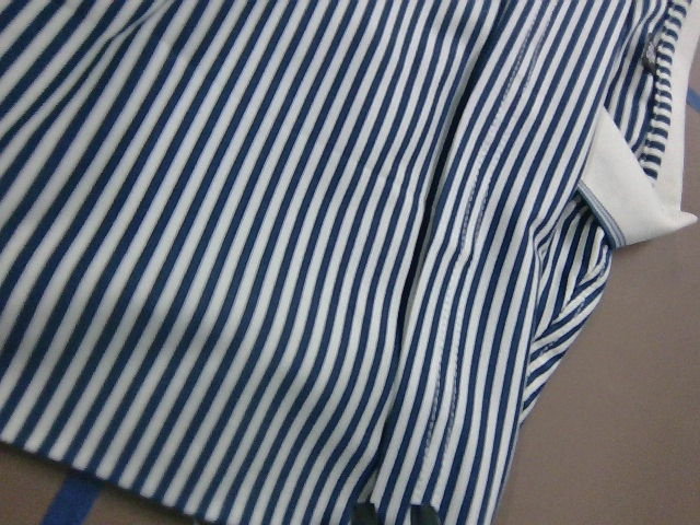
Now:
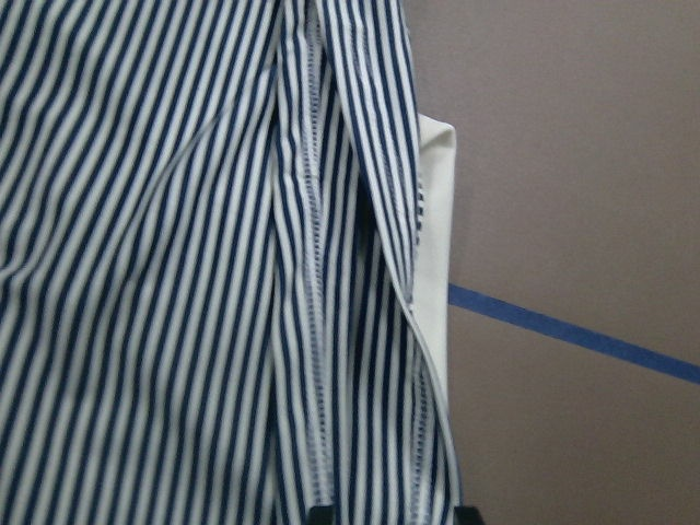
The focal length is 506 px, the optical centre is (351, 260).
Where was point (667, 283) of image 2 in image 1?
out of view
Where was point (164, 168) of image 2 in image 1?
out of view
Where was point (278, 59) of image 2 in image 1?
out of view
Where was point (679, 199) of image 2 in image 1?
out of view
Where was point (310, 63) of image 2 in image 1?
out of view
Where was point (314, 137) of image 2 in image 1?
out of view
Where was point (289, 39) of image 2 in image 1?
out of view
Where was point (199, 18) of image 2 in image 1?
out of view
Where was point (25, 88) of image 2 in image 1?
out of view
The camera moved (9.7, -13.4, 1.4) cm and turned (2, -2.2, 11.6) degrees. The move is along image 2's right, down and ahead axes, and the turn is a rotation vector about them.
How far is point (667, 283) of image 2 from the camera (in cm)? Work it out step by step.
Same point in image 1: out of view, so can't triangulate
Depth by eye ≈ 28.0 cm
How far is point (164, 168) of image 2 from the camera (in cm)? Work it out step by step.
Same point in image 1: out of view, so can't triangulate
Depth by eye ≈ 18.8 cm
